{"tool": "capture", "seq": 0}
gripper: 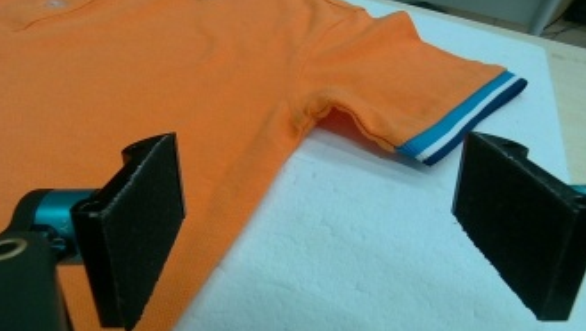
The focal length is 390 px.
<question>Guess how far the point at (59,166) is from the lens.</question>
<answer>0.167m.</answer>
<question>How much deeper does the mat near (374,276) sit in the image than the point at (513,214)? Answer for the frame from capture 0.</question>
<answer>0.059m.</answer>
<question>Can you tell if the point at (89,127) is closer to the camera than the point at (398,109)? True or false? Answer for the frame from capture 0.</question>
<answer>True.</answer>
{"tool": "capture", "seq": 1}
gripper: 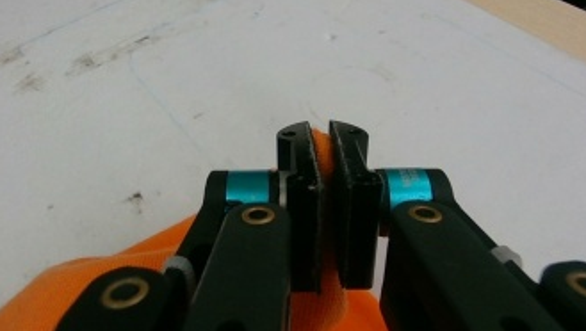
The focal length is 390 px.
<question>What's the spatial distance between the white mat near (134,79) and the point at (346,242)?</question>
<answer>0.201m.</answer>
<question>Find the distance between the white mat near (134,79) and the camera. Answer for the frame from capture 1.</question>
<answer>0.241m.</answer>
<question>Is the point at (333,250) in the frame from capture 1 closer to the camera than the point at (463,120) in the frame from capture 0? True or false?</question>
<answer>True.</answer>
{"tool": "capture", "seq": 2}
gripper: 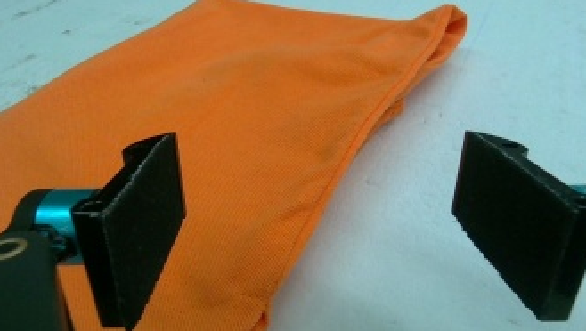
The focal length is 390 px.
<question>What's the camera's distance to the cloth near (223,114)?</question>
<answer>0.224m.</answer>
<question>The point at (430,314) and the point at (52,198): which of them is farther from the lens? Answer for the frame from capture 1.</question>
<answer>The point at (52,198).</answer>
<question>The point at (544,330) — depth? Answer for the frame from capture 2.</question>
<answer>0.125m.</answer>
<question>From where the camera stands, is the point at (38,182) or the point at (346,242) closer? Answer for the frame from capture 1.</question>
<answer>The point at (346,242).</answer>
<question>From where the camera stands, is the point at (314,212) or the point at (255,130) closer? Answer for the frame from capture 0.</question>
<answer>The point at (314,212).</answer>
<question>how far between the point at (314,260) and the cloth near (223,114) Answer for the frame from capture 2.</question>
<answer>0.108m.</answer>
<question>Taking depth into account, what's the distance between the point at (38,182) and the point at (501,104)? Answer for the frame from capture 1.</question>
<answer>0.251m.</answer>
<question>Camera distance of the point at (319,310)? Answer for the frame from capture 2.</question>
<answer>0.140m.</answer>
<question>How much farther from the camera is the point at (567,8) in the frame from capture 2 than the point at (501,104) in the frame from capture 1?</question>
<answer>0.073m.</answer>
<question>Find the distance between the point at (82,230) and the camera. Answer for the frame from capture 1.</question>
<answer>0.182m.</answer>
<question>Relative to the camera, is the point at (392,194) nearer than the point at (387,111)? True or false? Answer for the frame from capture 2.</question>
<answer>True.</answer>
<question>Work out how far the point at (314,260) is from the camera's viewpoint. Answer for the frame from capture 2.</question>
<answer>0.156m.</answer>
